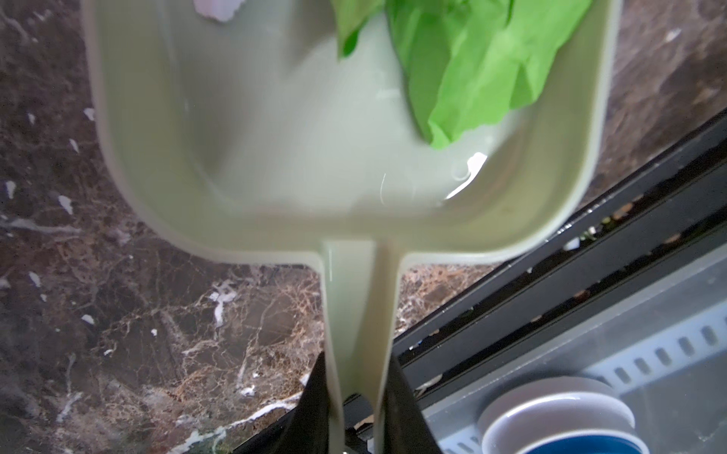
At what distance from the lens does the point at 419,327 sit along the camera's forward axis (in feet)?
0.469

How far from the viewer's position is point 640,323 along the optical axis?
0.133 meters

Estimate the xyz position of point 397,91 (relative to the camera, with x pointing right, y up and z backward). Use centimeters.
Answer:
(1.3, 3.8, -8.2)

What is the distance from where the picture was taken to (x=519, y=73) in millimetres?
68

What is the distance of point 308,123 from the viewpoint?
8.4 centimetres

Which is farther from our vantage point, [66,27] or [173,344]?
[173,344]

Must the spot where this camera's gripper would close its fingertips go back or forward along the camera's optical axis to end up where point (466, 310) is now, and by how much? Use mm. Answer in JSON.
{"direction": "forward", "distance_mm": 45}

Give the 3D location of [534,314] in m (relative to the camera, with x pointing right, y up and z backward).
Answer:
(0.096, -0.048, -0.137)

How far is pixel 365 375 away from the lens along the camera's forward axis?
7.7 centimetres

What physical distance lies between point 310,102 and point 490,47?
0.052 m

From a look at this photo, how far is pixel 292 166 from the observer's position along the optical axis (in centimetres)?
8.7

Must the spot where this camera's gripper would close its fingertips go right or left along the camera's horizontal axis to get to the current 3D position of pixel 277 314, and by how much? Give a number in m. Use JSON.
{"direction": "left", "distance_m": 0.043}

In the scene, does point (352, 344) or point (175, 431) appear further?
point (175, 431)

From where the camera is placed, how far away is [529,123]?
8.1 cm

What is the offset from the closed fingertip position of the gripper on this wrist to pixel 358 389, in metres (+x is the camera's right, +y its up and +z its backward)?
(0.001, 0.004, 0.019)

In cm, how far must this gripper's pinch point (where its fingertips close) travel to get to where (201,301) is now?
9.5

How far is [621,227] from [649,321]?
0.058 m

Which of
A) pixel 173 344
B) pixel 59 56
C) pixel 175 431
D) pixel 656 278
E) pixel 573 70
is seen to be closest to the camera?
pixel 573 70

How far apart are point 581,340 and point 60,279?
0.282 m

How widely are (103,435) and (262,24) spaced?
293mm

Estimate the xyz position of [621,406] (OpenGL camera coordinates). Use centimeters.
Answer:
(14.6, -9.6, -14.0)

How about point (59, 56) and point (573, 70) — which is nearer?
point (573, 70)

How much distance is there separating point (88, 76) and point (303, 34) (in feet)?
0.281

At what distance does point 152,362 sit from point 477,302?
19.8 cm

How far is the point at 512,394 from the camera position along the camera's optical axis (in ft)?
0.497

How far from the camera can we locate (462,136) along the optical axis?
8.5 centimetres

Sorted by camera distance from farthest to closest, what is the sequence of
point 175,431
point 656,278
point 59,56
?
1. point 175,431
2. point 656,278
3. point 59,56
